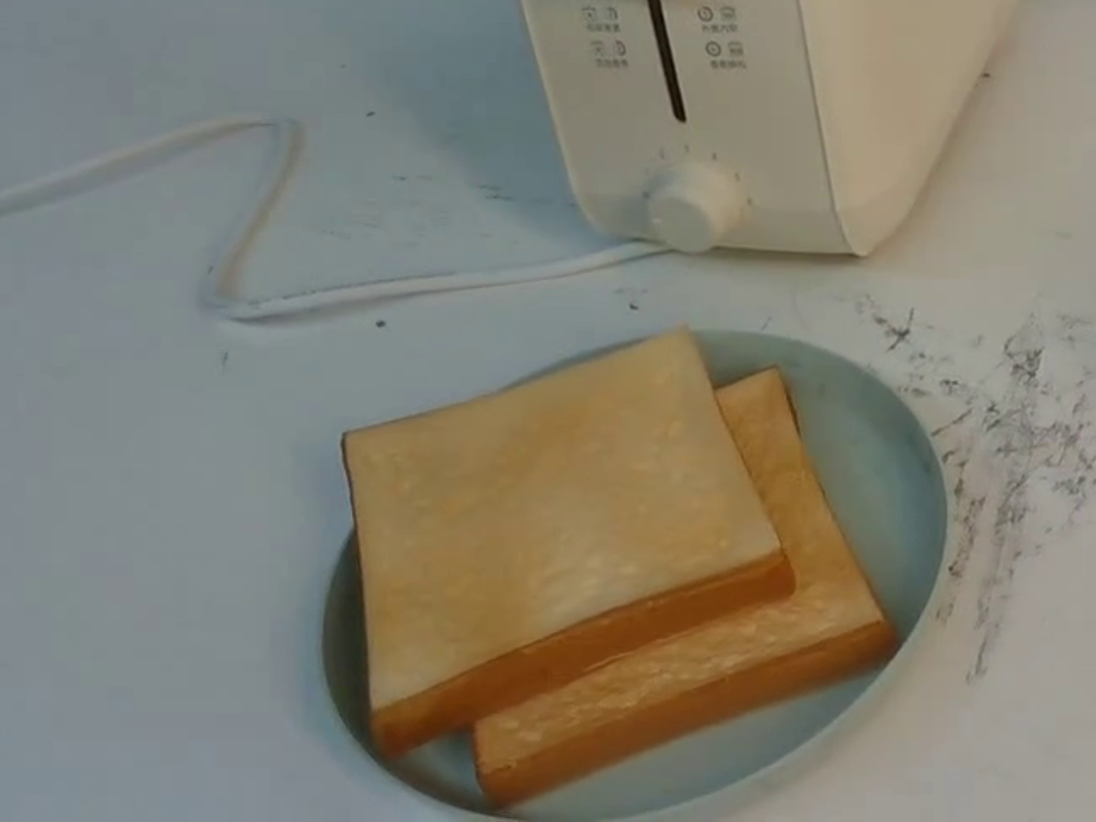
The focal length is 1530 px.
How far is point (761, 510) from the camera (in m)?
0.429
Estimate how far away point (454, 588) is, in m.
0.433
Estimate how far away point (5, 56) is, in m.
0.917
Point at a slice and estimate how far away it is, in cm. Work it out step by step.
Position in the image: (561, 514)
Endpoints: (364, 597), (736, 445)
Apparent size = √((736 − 364)² + (597 − 445)²) = 402 px
Actual size ≈ 11.4 cm
Distance from the camera = focal length × actual size / apparent size = 1530 × 11.4 / 402 = 43.4 cm
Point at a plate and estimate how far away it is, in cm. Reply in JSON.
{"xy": [869, 446], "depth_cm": 48.7}
